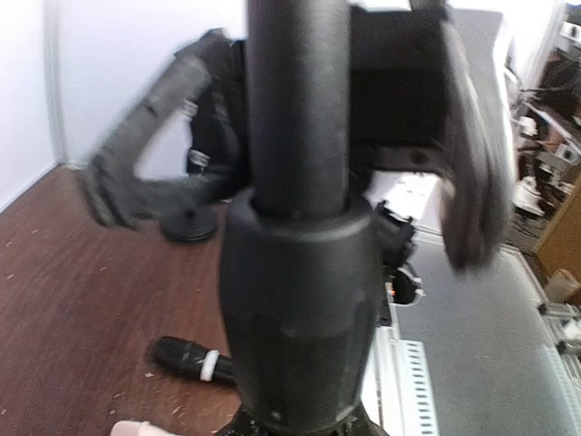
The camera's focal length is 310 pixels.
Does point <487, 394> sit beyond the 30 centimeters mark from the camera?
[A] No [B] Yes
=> B
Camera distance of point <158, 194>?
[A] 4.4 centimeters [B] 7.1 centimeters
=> B
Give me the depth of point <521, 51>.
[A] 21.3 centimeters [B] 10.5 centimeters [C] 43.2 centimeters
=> C
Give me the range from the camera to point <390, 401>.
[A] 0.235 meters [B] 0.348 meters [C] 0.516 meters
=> B
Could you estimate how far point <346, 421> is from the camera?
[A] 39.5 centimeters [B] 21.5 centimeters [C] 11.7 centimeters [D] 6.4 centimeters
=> D
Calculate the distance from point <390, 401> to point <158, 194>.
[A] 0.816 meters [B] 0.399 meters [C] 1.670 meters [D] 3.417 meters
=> B
